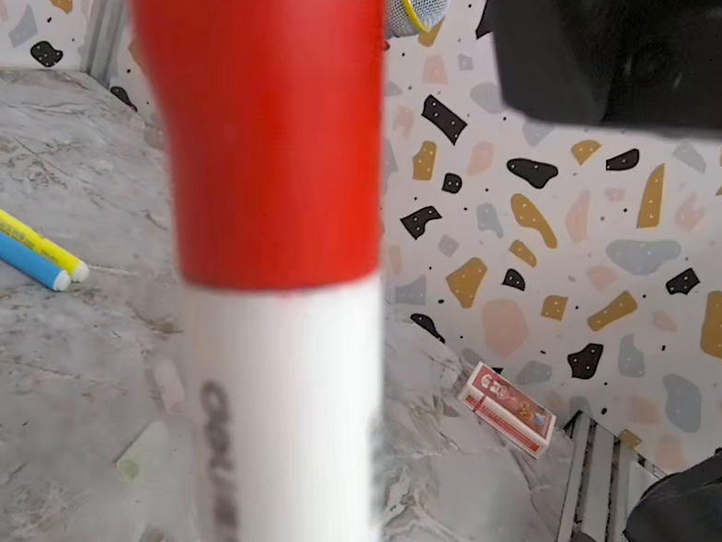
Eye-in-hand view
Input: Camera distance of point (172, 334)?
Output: The camera sees point (172, 334) at a depth of 45.5 centimeters.
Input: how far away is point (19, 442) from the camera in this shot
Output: Measured from the camera, point (19, 442) is 31.9 centimeters away.
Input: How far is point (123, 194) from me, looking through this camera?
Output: Seen from the camera, point (123, 194) lies at a depth of 58.9 centimeters.
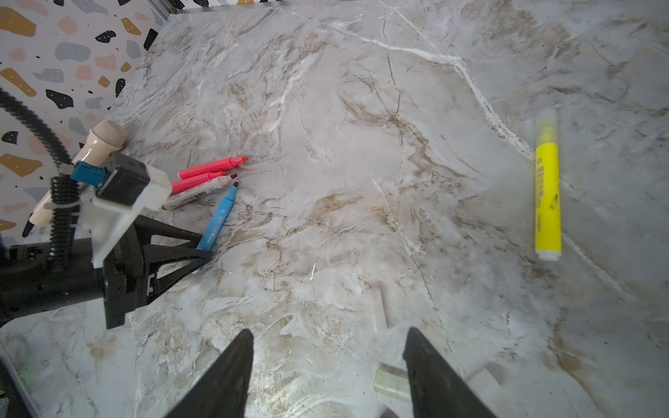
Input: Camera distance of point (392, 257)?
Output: The camera sees point (392, 257) at a depth of 23.5 centimeters.
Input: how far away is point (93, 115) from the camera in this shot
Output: Measured from the camera, point (93, 115) is 56.4 centimeters away.
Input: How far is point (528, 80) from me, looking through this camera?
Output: Seen from the camera, point (528, 80) lies at a depth of 24.8 centimeters.
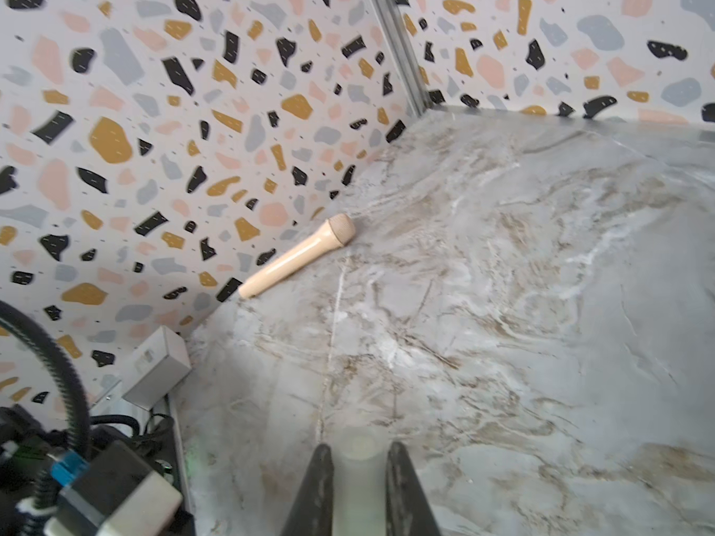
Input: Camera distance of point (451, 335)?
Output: The camera sees point (451, 335) at a depth of 40.2 centimeters.
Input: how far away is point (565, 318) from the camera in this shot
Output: Measured from the camera, point (565, 318) is 35.3 centimeters away.
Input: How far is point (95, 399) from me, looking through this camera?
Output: Seen from the camera, point (95, 399) lies at a depth of 68.8 centimeters.
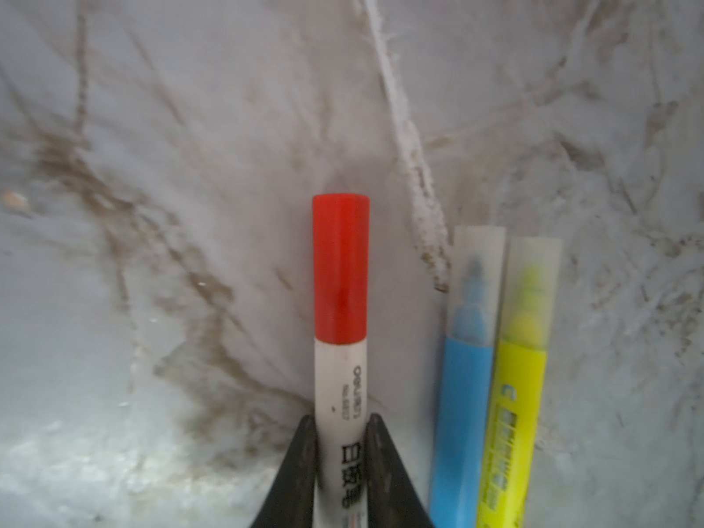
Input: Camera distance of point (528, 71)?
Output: The camera sees point (528, 71) at a depth of 10.5 centimeters.
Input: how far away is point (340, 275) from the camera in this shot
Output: Measured from the camera, point (340, 275) is 7.8 centimeters away.
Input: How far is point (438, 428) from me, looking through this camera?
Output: Seen from the camera, point (438, 428) lies at a depth of 10.6 centimeters.
